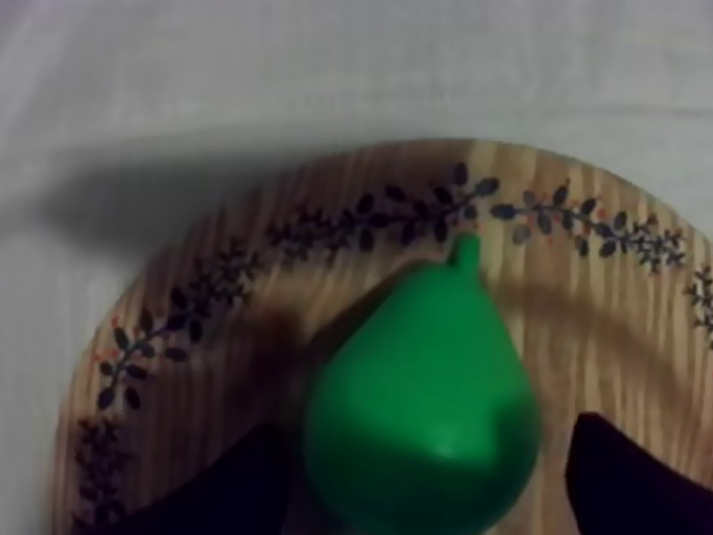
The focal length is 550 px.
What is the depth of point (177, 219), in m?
0.19
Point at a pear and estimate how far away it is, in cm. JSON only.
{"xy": [423, 423], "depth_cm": 15.7}
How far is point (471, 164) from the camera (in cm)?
20.4
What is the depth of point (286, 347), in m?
0.19
